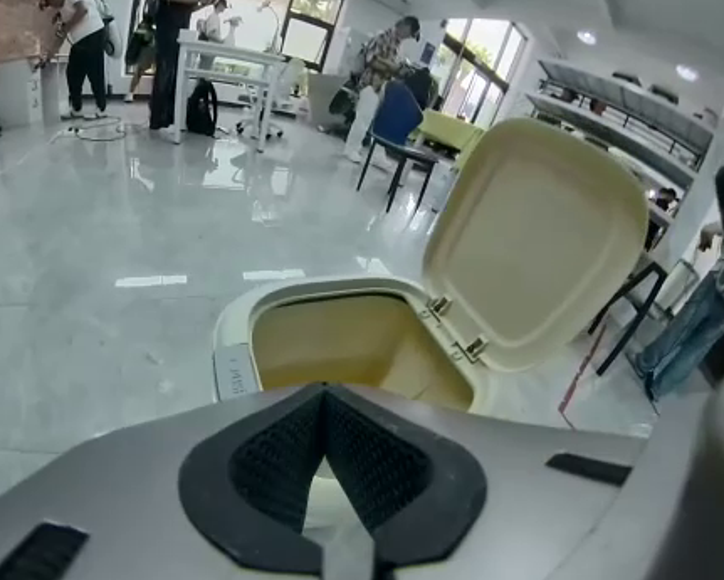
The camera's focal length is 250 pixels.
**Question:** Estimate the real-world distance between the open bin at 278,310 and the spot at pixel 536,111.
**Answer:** Around 382 cm

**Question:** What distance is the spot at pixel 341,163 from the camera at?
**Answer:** Around 234 cm

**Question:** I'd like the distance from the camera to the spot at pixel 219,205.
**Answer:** Around 103 cm

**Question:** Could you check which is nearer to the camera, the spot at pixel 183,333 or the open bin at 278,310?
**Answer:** The open bin at 278,310

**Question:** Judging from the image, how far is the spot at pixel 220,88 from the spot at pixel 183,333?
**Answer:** Around 443 cm

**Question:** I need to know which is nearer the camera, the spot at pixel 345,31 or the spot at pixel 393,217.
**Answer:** The spot at pixel 393,217

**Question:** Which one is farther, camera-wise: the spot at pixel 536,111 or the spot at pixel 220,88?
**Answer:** The spot at pixel 220,88

